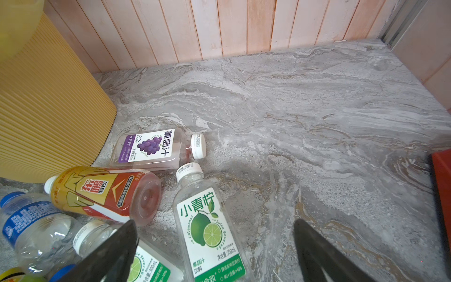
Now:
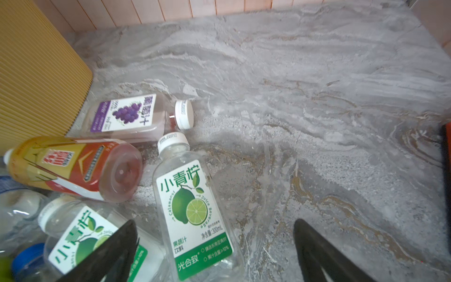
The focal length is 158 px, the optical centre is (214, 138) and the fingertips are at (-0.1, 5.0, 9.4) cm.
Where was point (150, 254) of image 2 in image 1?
[172, 275]
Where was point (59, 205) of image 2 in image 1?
[91, 228]
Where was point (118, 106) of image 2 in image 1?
[142, 139]
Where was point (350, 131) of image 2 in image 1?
[346, 160]
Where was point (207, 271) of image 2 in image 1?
out of view
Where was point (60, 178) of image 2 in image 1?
[96, 204]
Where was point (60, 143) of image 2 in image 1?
[96, 173]
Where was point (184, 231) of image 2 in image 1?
[202, 253]
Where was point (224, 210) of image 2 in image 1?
[236, 234]
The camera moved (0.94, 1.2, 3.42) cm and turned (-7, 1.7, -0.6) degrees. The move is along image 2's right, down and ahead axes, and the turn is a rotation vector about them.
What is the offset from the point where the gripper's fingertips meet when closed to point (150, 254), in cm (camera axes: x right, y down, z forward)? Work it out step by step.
Match in image 1: (172, 275)
Lens distortion: small
With the camera's turn undone = (172, 275) rotated by (7, -1.7, 0.6) degrees = (170, 245)
Parallax in x = 170 - 150 = 20 px
Pixels from centre = 170 - 214 = -44 px
Depth = (focal length * move right - pixels from centre * move ahead) / parallax = (158 * 0.94 - (-44) * 3.42) / 20 = (148.52 - (-150.48)) / 20 = 299 / 20 = 14.9 cm
Right of the camera ≈ -6.1 cm
Down from the camera ≈ 10.3 cm
Offset = (right, down, depth) - fingertips = (-6.1, 10.3, 14.9) - (-0.1, 5.0, 9.4) = (-6.0, 5.3, 5.5) cm
Between the fingers? no
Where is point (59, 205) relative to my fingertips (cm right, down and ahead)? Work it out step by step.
Match in image 1: (91, 228)
Lens distortion: small
With the camera's turn undone = (91, 228) rotated by (7, -1.7, 0.6) degrees = (90, 204)
Parallax in x = 90 - 59 = 31 px
Pixels from centre = 90 - 214 = -124 px
Depth = (focal length * move right - pixels from centre * move ahead) / parallax = (158 * 0.94 - (-124) * 3.42) / 31 = (148.52 - (-424.08)) / 31 = 572.6 / 31 = 18.5 cm
Right of the camera ≈ -18.3 cm
Down from the camera ≈ 7.4 cm
Offset = (right, down, depth) - fingertips = (-18.3, 7.4, 18.5) - (-0.1, 5.0, 9.4) = (-18.2, 2.4, 9.1) cm
Between the fingers? no
